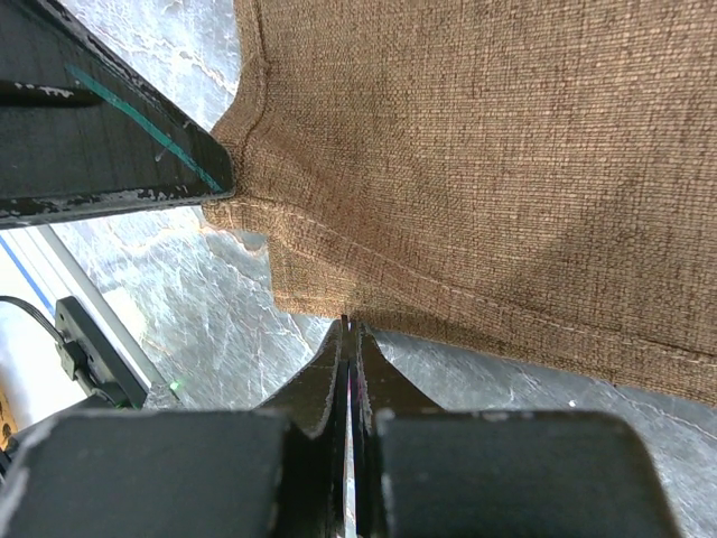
Query: distance from the spot at column 379, row 108 to the spot at column 257, row 156 (inches)?
Result: 1.4
Query: How far off is the spot at column 195, row 137 from whoever took this picture (inches)?
Result: 4.3
Query: nearer the camera? the spot at column 308, row 331 or the spot at column 245, row 71
Result: spot at column 245, row 71
